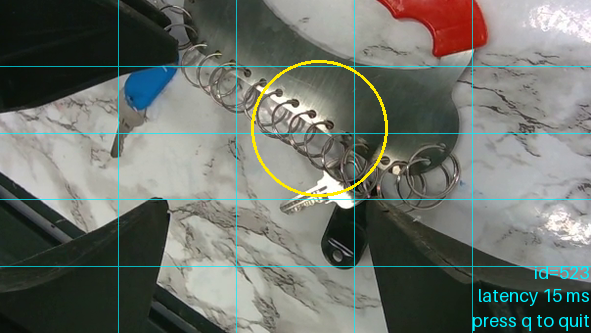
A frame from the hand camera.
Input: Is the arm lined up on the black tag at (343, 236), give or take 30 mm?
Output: no
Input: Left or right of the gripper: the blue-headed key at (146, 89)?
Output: Easy: left.
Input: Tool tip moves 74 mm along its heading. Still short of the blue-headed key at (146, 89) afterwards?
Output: yes
